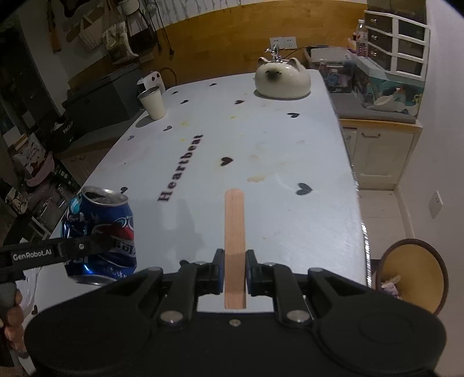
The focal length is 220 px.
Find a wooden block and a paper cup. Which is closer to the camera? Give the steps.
Wooden block: at (234, 221), depth ~ 13.7 cm
Paper cup: at (150, 98), depth ~ 61.7 cm
Depths: 13.7 < 61.7
Closer: wooden block
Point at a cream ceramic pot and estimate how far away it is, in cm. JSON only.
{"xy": [286, 80], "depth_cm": 52.9}
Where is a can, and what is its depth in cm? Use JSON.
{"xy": [97, 210], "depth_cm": 16.7}
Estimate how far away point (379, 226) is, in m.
1.025
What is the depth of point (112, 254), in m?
0.184
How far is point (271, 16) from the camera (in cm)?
98.4
